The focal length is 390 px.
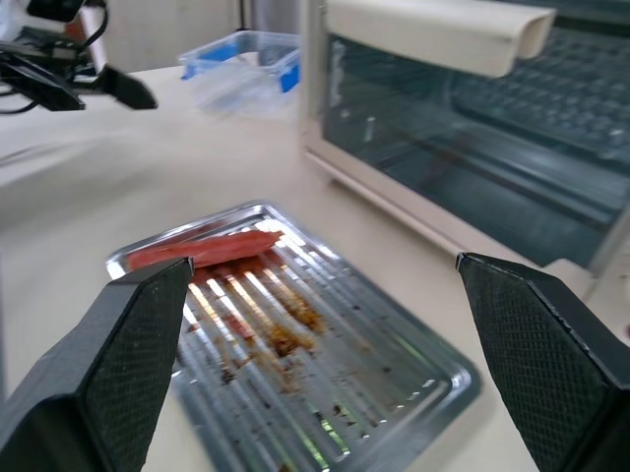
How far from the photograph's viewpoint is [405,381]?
238 mm

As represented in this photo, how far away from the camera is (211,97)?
0.59 m

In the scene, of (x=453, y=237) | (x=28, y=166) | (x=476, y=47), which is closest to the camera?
(x=476, y=47)

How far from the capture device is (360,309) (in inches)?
11.25

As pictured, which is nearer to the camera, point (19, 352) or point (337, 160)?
point (19, 352)

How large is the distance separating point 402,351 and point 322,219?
16.3 cm

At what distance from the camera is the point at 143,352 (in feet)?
0.23

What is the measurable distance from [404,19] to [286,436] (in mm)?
243

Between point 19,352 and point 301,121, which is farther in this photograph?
point 301,121

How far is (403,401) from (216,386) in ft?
0.37

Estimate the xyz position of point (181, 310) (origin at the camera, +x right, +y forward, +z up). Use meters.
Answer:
(-0.031, 0.095, -0.018)

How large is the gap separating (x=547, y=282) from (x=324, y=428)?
177 millimetres

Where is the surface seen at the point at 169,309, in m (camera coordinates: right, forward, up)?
(-0.031, 0.087, -0.016)

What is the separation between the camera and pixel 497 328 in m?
0.08

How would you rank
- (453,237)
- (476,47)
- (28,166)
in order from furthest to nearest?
(28,166) > (453,237) > (476,47)

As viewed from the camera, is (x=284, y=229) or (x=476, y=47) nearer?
(x=476, y=47)

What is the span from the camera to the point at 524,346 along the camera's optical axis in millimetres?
73

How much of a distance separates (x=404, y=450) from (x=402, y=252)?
0.17m

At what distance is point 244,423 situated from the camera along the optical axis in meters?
0.22

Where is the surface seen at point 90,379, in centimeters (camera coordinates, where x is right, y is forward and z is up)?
(-3.2, 5.6, -2.1)

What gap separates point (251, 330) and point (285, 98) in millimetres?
398

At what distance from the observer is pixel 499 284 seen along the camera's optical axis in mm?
83

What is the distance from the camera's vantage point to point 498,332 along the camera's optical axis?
82mm
